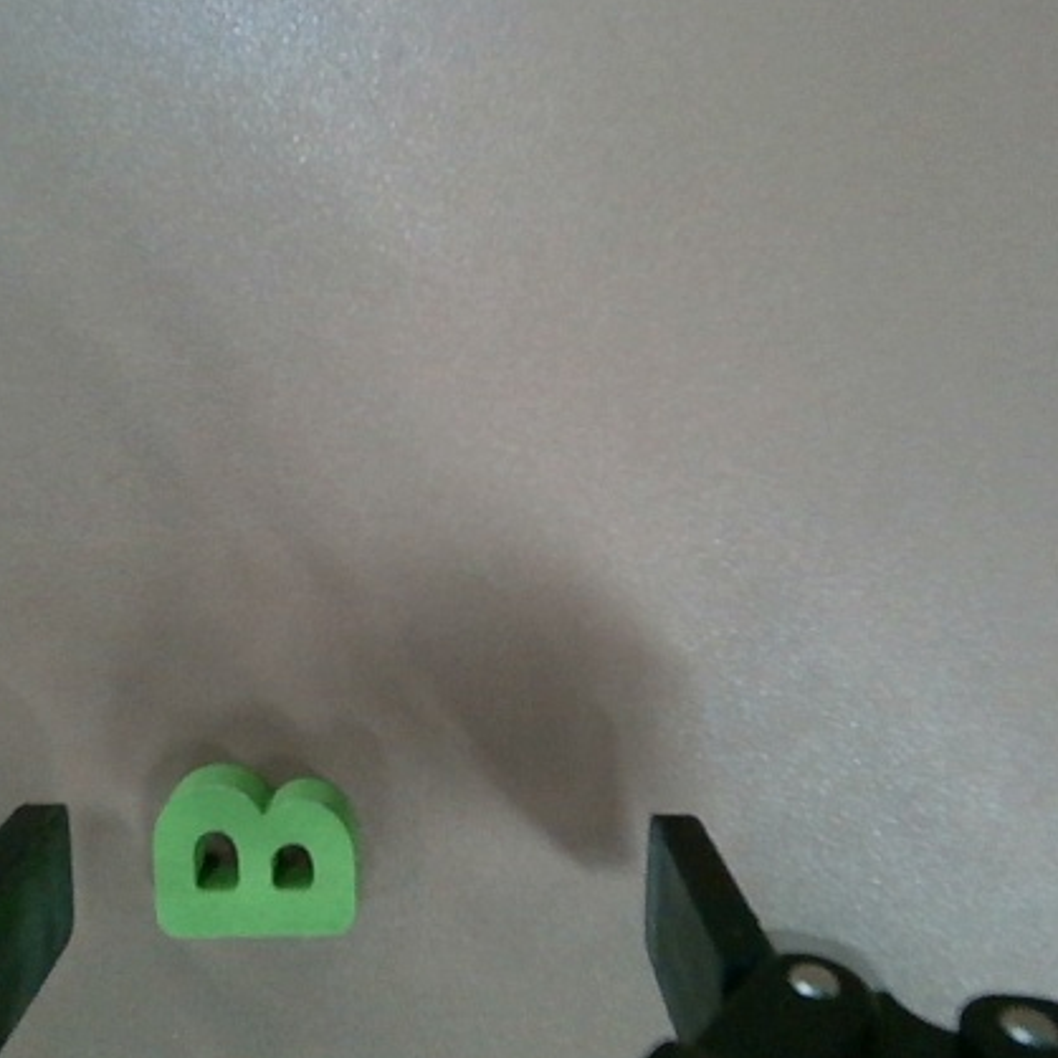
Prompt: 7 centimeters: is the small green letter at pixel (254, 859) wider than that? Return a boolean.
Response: false

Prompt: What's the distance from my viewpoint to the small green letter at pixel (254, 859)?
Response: 15.2 centimeters

